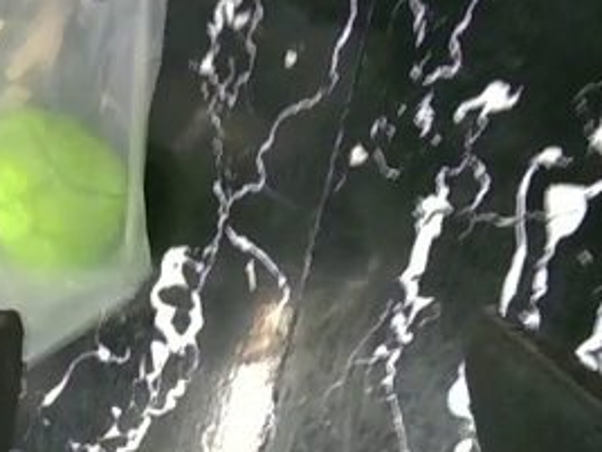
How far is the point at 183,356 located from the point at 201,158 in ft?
0.274

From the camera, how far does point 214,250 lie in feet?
1.202

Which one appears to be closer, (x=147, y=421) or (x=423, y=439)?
(x=423, y=439)

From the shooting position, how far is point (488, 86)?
333 mm

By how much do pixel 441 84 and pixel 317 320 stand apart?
10.3 cm

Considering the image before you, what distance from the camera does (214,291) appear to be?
0.366 metres

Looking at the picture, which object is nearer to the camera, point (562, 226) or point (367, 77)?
point (562, 226)

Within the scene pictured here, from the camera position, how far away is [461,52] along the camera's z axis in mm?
336

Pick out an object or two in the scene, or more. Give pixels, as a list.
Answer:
- green round fruit (34,187)

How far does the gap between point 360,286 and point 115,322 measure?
0.361ft

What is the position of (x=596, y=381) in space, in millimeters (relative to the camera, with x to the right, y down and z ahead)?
(37, 19, 112)

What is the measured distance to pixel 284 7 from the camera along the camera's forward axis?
0.359 metres

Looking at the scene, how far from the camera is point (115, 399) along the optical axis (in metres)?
0.379

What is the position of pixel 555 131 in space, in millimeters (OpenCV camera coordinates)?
(92, -34, 325)

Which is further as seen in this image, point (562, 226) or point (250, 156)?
point (250, 156)

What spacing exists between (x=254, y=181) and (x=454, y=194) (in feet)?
0.267

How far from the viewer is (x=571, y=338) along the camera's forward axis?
1.054 ft

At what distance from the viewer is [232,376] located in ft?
1.190
